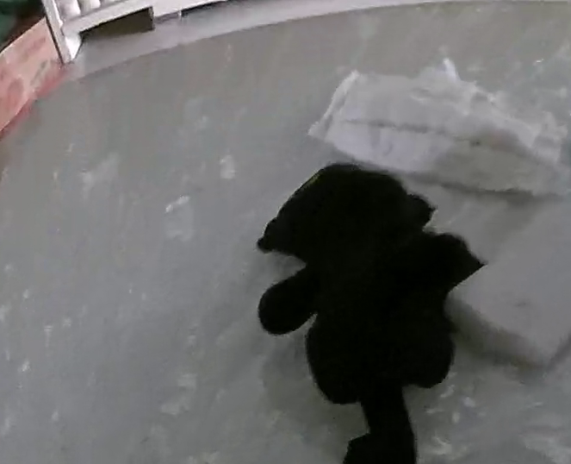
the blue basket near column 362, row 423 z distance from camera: Not in the image.
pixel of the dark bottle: Dark bottle not found.
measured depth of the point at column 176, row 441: 23.9 cm.
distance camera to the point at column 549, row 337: 21.5 cm.
